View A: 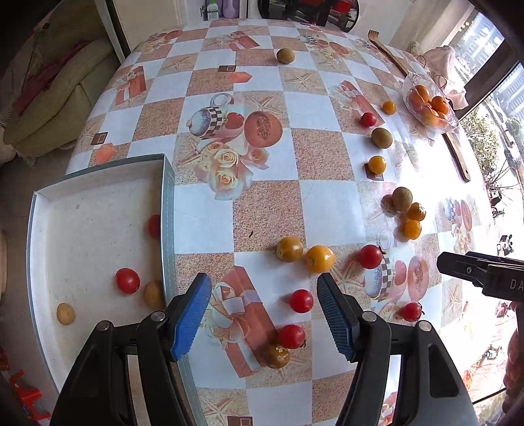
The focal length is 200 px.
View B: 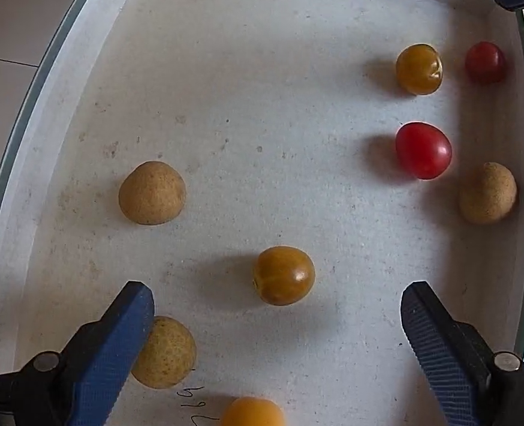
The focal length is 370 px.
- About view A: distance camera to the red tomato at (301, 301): 153 millimeters
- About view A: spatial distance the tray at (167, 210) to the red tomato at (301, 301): 133 millimeters
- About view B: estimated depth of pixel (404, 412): 131 millimeters
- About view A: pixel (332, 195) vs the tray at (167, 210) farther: pixel (332, 195)
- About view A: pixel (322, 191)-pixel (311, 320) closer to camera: pixel (311, 320)
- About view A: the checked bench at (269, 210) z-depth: 185 millimeters
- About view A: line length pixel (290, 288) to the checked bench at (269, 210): 73 millimeters
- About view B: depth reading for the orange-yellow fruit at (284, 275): 125 millimeters
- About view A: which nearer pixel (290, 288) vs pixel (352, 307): pixel (352, 307)
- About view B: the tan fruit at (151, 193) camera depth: 129 millimeters
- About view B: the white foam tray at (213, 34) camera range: 165 millimeters
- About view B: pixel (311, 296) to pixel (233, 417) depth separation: 22 millimeters
